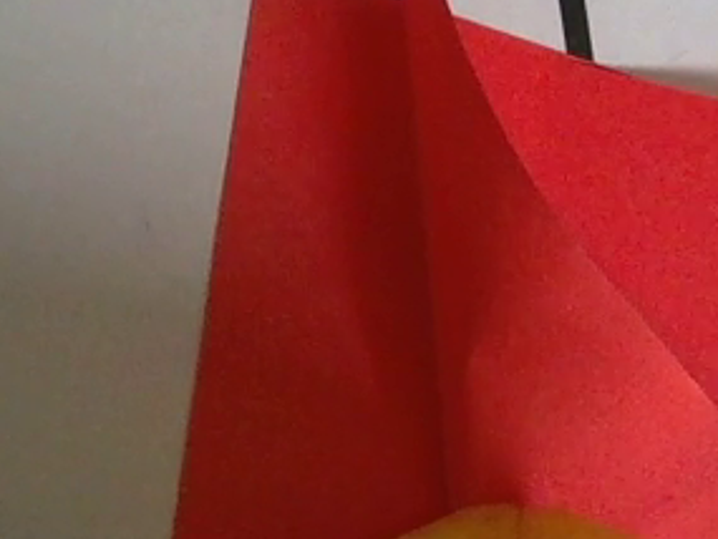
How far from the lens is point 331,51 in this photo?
8.1cm

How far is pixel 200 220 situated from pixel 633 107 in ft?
0.169

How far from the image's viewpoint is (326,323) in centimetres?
8.4

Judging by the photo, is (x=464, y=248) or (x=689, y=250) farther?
(x=689, y=250)

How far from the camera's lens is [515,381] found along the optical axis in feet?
0.294

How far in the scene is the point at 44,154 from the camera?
69 millimetres

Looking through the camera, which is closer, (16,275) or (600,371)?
(16,275)

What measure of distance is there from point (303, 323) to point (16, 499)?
0.024 meters

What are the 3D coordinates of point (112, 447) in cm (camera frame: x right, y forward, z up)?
(-1.7, 7.5, -1.3)

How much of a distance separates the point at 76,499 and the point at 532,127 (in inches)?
2.04

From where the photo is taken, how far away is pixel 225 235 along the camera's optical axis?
78 mm

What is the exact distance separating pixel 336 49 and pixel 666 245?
0.048 metres

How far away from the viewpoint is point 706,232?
114 mm

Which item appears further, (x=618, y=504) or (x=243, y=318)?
(x=618, y=504)

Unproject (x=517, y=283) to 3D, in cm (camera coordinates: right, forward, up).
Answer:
(1.4, 8.7, -0.1)

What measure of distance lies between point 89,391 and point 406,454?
0.029 m

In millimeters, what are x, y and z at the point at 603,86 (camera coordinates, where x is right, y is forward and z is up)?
(25, 101, 19)

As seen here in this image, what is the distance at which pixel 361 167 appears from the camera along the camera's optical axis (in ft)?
0.277

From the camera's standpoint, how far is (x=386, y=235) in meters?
0.087

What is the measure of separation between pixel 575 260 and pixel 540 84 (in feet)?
0.060

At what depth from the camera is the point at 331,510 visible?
8.6cm
